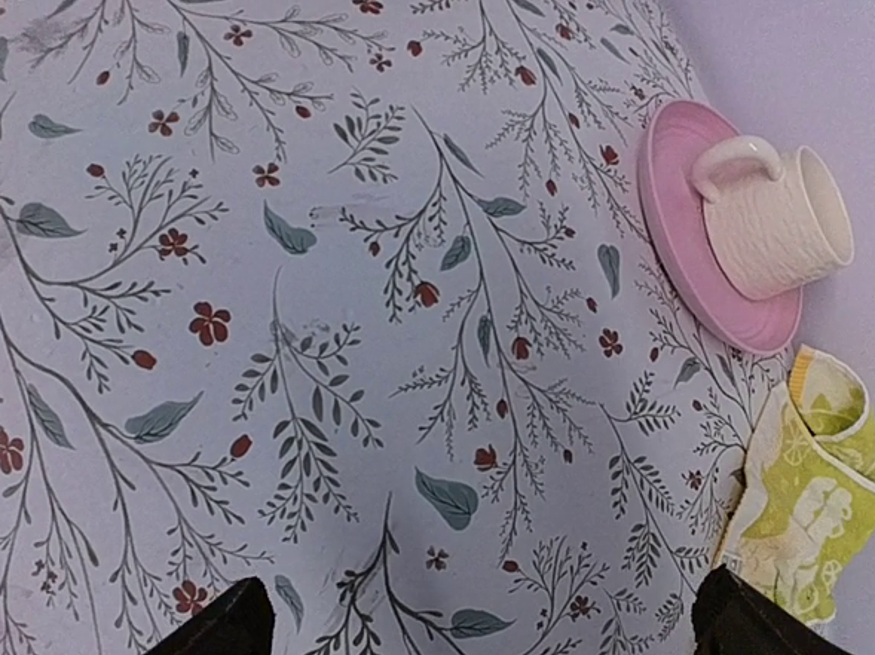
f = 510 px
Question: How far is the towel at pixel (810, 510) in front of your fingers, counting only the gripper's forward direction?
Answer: about 193 millimetres

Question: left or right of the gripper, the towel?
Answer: right

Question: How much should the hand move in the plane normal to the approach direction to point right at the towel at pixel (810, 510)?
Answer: right by 278 millimetres / down by 182 millimetres

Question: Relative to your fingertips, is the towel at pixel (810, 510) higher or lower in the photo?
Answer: higher

